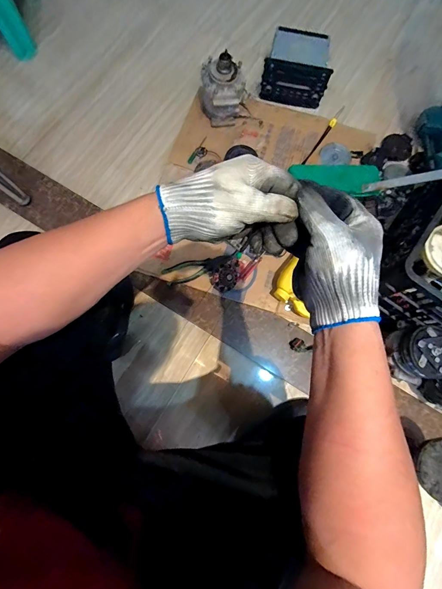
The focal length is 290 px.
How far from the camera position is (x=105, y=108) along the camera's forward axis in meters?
1.007

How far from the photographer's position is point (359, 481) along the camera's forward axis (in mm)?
229

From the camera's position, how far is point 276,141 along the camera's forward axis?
3.180 ft

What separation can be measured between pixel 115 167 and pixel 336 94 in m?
0.819

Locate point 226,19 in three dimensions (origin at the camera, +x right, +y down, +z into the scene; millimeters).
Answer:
(21, -1082, 1139)

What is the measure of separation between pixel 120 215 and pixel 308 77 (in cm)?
97.9

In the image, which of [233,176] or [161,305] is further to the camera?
[161,305]

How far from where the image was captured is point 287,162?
0.940 meters

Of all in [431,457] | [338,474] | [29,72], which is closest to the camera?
[338,474]

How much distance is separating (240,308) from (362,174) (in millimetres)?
551

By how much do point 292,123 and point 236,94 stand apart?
22.7 cm

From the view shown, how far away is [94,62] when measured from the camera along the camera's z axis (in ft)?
3.566

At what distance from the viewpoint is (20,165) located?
0.895 m

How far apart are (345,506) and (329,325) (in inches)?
5.63

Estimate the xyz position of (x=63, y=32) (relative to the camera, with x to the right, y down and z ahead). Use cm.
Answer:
(-59.2, -98.3, 108.5)

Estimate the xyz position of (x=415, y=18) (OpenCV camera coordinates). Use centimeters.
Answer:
(78.6, -111.6, 117.1)

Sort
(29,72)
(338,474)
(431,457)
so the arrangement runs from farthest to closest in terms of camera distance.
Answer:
(29,72), (431,457), (338,474)

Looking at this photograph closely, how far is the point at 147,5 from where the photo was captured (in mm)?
1163

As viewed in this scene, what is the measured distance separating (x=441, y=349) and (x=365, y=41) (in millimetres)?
1197

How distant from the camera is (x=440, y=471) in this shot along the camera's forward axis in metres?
0.630

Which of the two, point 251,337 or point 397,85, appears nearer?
point 251,337

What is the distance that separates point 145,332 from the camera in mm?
803

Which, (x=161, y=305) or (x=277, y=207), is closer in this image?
(x=277, y=207)
